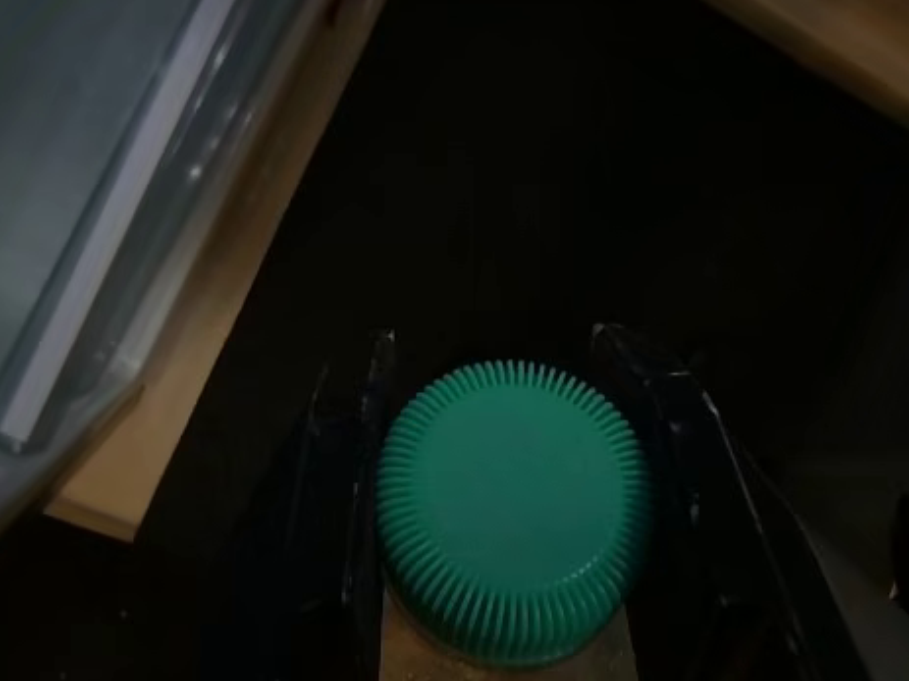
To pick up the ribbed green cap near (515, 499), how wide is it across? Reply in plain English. roughly 1.0 in
